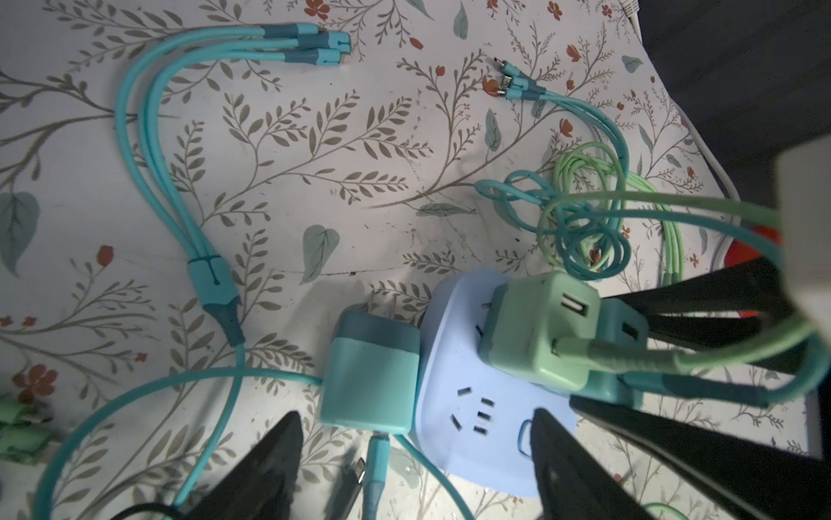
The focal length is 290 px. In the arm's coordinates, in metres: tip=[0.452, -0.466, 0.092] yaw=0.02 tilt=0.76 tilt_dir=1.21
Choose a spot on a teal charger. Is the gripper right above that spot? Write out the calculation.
Teal charger: pixel (370, 374)
Where the gripper would land: (385, 404)
Offset right in the image ≈ -0.007 m
Offset up in the image ≈ 0.012 m
Image right, in the arm's axes = (cos(yaw), sin(yaw)) = (cos(0.02), sin(0.02)) = (1.000, 0.020)
Image up, in the arm's axes = (-sin(yaw), cos(yaw)) = (-0.020, 1.000)
Move = offset right · image right + offset up · image up = -0.007 · (1.000, 0.020) + 0.012 · (-0.020, 1.000) = (-0.007, 0.012) m
Target = tip + move = (0.452, -0.466) + (-0.007, 0.012) = (0.445, -0.454) m
Length of the move = √((-0.007)² + 0.012²) = 0.014 m
Lined up (within 0.02 m)? 0.014 < 0.02, so yes
